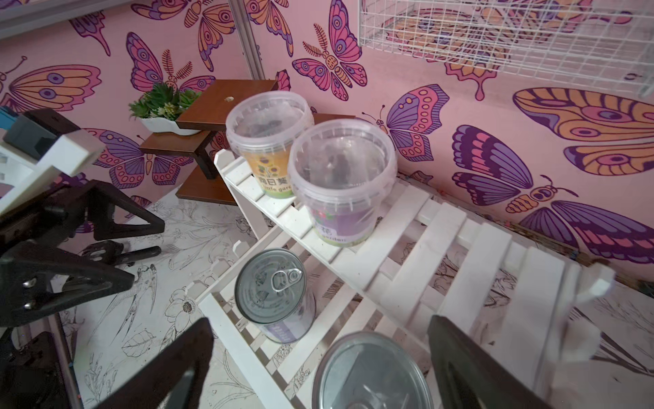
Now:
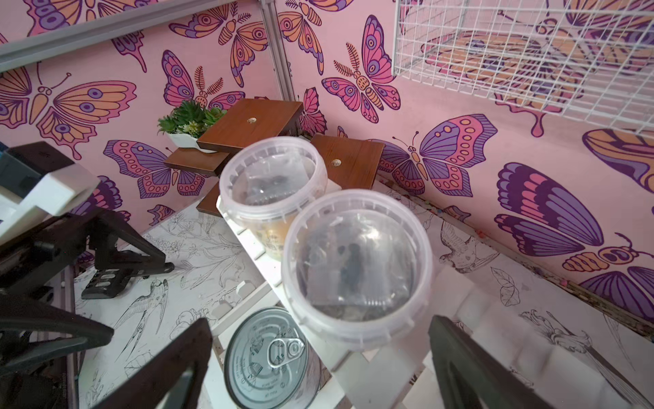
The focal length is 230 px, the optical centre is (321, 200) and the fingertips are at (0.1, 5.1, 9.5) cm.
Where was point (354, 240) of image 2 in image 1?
[340, 152]
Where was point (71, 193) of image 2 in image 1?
[85, 153]
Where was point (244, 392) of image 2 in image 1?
[254, 312]
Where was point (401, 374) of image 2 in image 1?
[380, 254]
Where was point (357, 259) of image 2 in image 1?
[343, 163]
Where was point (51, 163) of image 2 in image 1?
[63, 126]
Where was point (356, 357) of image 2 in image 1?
[346, 251]
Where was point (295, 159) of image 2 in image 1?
[285, 108]
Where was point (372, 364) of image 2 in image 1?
[358, 253]
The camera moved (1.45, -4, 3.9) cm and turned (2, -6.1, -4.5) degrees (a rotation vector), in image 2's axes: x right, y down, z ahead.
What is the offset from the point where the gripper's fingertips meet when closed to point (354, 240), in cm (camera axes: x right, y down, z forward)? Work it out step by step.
Same point in image 1: (340, 152)
Lens distortion: small, but non-square pixels can throw off triangulation
Depth ≈ 11.1 cm
Right of the camera = (x - centre x) × depth / focal length = (354 - 321) × 11.1 / 230 = 1.6 cm
Down from the camera = (y - centre y) × depth / focal length = (240 - 200) × 11.1 / 230 = 1.9 cm
Offset = (right, down, depth) - fingertips = (1.6, 1.9, 11.1) - (0.1, 5.1, 9.5) = (1.5, -3.2, 1.6) cm
Would the fingertips close on that exact spot? no
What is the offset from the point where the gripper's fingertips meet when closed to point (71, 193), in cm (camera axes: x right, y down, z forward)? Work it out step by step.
Same point in image 1: (85, 153)
Lens distortion: small
Without the rotation = (85, 153) rotated by (-2, 6.1, 4.5) degrees = (135, 150)
Parallax in x = 135 - 71 = 64 px
Pixels from centre = 135 - 321 = -186 px
Depth = (focal length × move right - pixels from centre × move ahead) / parallax = (230 × 1.45 - (-186) × 3.9) / 64 = (333.5 - (-725.4)) / 64 = 1058.9 / 64 = 16.5 cm
Right of the camera = (x - centre x) × depth / focal length = (71 - 321) × 16.5 / 230 = -17.9 cm
Down from the camera = (y - centre y) × depth / focal length = (193 - 200) × 16.5 / 230 = -0.5 cm
Offset = (right, down, depth) - fingertips = (-17.9, -0.5, 16.5) - (0.1, 5.1, 9.5) = (-18.0, -5.6, 7.0) cm
Would the fingertips close on that exact spot? no
